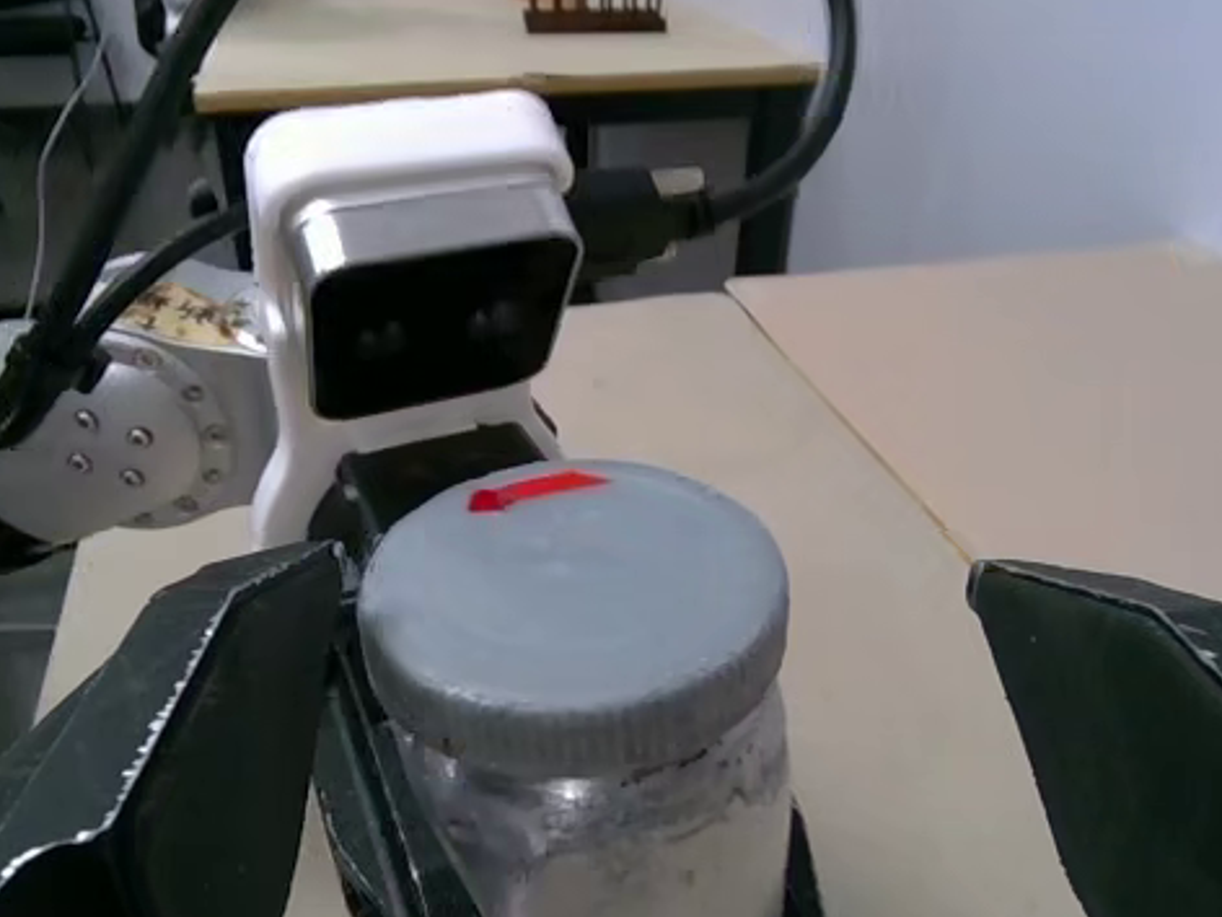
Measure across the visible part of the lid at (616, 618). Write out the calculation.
True size ≈ 4.3 cm
Edge pixels: (361, 627), (788, 612)
Apparent size = √((788 − 361)² + (627 − 612)²) = 427 px
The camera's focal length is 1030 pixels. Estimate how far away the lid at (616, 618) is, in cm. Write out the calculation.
Distance from the camera = focal length × true size / apparent size = 1030 × 4.3 / 427 = 10.4 cm
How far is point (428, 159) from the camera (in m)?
0.139
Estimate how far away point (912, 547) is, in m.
0.450
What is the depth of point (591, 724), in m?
0.092
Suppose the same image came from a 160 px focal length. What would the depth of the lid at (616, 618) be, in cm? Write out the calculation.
Distance from the camera = focal length × true size / apparent size = 160 × 4.3 / 427 = 1.6 cm
